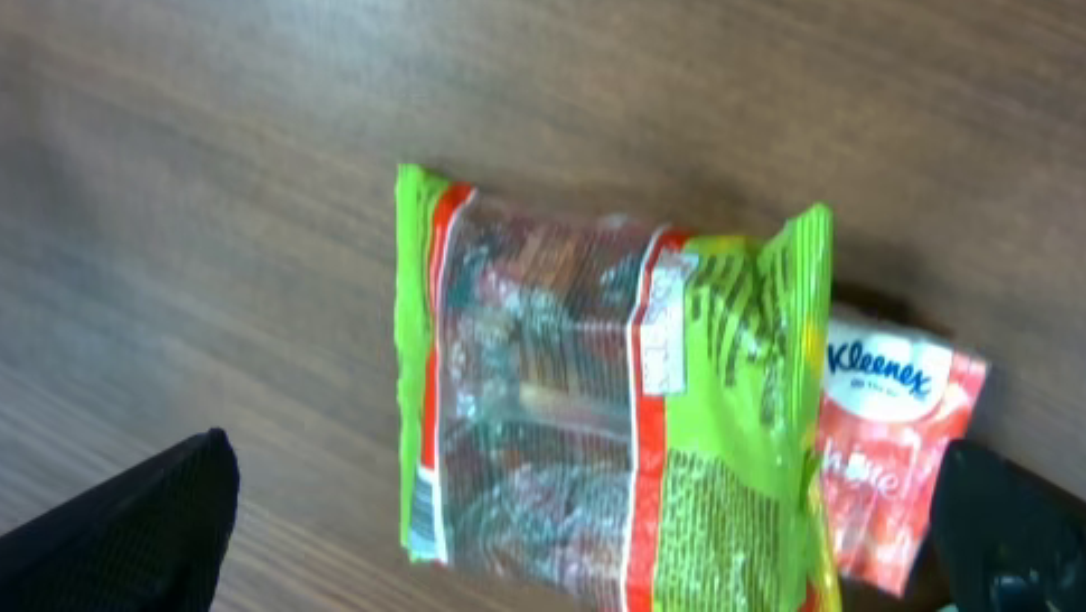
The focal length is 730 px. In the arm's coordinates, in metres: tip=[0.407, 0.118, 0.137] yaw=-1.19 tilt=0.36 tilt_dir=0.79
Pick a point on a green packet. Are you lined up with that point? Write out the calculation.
Green packet: at (614, 335)
Going straight down, the gripper lands at: (643, 299)
Gap right in the picture ≈ -0.007 m
Gap up in the picture ≈ -0.010 m
Picture right, in the arm's axes = (cos(yaw), sin(yaw)) = (cos(-1.19), sin(-1.19)) = (0.372, -0.928)
Picture up, in the arm's axes = (-sin(yaw), cos(yaw)) = (0.928, 0.372)
Move = gap right × picture right + gap up × picture up = -0.007 × (0.372, -0.928) + (-0.010) × (0.928, 0.372) = (-0.012, 0.003) m
Target = tip + move = (0.407, 0.118) + (-0.012, 0.003) = (0.395, 0.121) m
Length of the move = √((-0.012)² + 0.003²) = 0.012 m
Lined up (within 0.02 m)? 0.012 < 0.02, so yes
